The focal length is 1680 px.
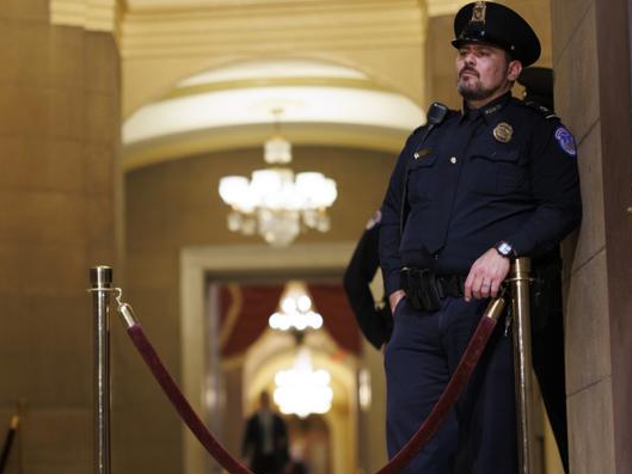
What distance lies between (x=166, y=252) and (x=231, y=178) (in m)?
1.79

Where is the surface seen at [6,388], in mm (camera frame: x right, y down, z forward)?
(-2008, 985, 10838)

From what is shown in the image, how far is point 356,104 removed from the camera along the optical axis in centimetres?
1524

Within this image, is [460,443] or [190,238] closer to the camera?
[460,443]

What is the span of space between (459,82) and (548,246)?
64cm

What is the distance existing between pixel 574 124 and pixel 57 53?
674 centimetres

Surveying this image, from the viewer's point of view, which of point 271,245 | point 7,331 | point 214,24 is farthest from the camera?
point 271,245

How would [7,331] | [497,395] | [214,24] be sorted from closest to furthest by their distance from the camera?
[497,395]
[7,331]
[214,24]

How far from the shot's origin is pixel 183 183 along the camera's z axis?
649 inches

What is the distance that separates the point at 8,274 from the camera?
1093 cm

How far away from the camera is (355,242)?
16203mm

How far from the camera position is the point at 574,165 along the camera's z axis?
5.02 m

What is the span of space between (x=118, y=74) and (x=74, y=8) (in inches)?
29.3

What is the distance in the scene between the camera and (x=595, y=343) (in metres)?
4.68

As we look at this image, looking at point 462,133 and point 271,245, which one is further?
point 271,245

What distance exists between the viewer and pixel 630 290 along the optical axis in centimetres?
429

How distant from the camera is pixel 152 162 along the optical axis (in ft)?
54.3

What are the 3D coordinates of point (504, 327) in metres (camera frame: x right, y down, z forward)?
(0.57, 0.27, 5.04)

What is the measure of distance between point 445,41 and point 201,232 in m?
5.70

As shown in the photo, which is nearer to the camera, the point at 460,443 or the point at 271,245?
the point at 460,443

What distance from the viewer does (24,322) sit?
1094 centimetres

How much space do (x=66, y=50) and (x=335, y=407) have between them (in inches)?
1362

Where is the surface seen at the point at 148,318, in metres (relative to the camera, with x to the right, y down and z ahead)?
(-1.63, 0.79, 16.30)
